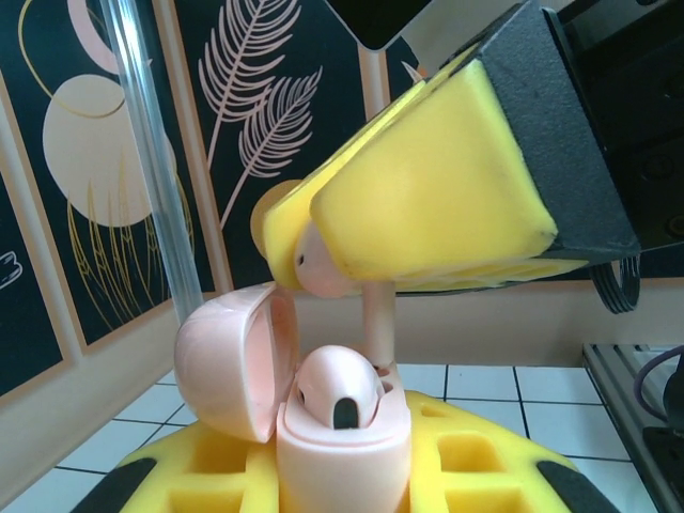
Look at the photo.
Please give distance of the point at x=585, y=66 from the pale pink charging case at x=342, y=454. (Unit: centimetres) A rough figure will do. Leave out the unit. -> 11
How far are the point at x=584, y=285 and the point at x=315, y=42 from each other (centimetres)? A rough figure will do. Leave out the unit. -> 57
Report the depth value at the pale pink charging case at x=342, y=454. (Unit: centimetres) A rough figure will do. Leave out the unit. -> 5
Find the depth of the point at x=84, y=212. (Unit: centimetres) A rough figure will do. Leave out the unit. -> 66
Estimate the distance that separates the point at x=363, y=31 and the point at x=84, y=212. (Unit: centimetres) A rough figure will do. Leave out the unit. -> 67
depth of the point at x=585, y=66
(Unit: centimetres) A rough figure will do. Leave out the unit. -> 11
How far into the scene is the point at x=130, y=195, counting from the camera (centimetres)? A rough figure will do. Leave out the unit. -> 76
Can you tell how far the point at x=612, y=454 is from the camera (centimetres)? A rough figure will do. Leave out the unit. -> 46
